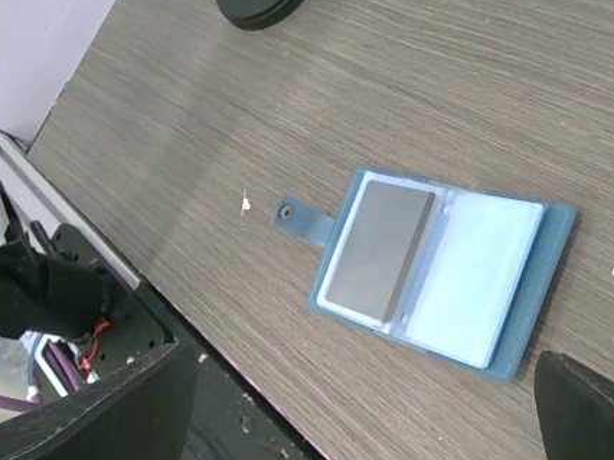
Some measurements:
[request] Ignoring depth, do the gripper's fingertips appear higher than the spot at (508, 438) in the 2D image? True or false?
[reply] true
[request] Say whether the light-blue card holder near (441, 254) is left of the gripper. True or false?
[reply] false
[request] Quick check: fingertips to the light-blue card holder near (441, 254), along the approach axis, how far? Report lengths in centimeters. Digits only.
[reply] 17.2
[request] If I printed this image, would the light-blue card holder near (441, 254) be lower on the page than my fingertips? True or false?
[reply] false
